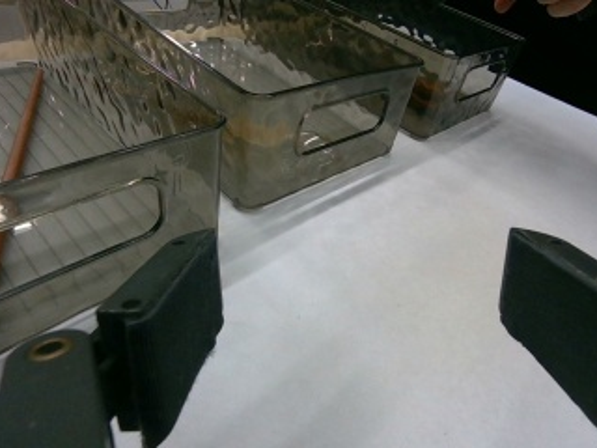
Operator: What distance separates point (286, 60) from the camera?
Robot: 15 inches from the camera.
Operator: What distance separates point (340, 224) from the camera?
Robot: 10 inches from the camera.
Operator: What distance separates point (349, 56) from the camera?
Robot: 13 inches from the camera.
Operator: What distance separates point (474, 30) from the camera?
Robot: 16 inches from the camera.
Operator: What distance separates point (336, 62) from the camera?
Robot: 13 inches from the camera.
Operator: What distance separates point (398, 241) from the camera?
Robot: 10 inches from the camera.
